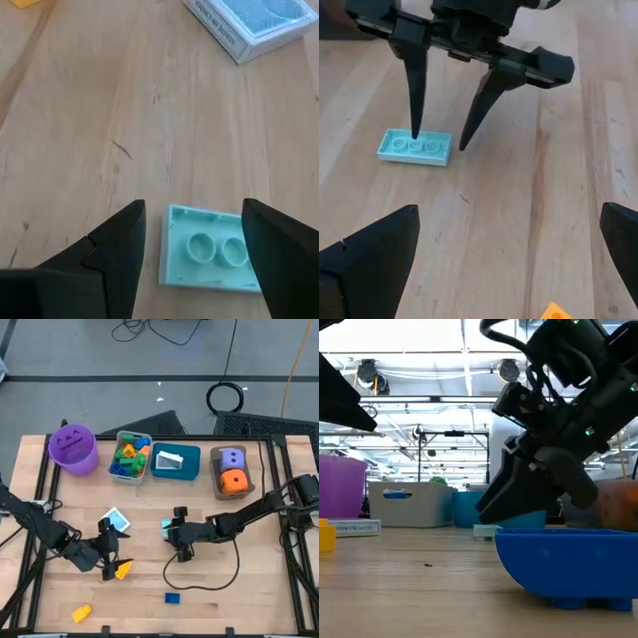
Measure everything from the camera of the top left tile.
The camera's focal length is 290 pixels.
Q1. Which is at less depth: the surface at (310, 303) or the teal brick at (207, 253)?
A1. surface at (310, 303)

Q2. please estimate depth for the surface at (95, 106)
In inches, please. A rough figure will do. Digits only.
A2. 6

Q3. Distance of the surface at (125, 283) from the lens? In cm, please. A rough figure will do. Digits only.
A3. 8

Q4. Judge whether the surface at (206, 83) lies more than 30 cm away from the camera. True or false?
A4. False

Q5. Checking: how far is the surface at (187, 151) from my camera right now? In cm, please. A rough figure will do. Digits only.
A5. 15

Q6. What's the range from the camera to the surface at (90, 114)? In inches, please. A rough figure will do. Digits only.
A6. 6

